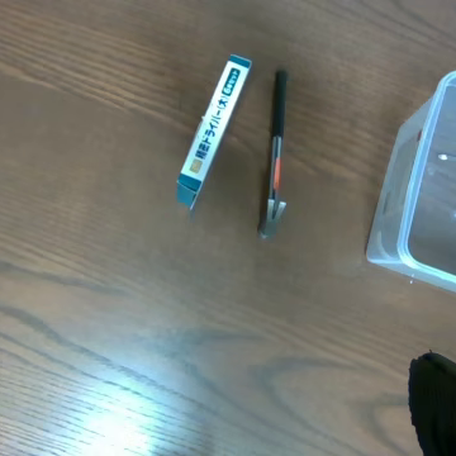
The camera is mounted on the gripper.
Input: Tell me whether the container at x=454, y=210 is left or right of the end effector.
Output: Right
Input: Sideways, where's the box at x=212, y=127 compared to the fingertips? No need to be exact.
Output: Right 4 mm
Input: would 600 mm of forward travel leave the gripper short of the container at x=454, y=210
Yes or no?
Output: No
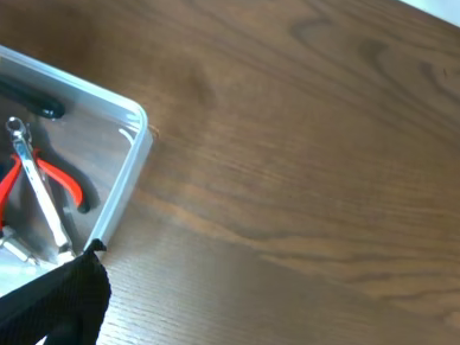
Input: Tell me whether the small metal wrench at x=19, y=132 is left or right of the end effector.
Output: Left
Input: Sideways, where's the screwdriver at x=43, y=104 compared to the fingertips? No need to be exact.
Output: Left 256 mm
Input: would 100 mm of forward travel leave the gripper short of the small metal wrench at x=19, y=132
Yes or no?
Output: Yes
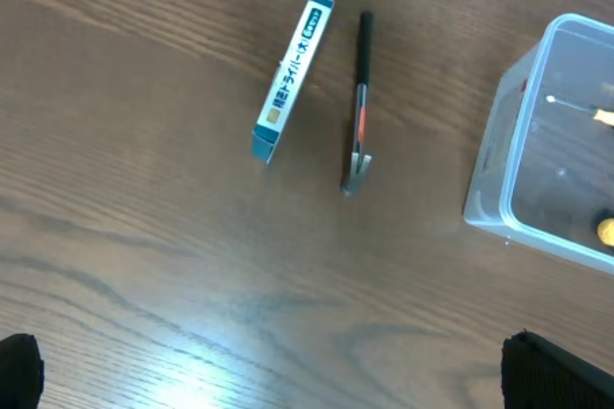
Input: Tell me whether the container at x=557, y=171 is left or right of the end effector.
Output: Right
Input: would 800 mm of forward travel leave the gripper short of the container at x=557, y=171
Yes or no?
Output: No
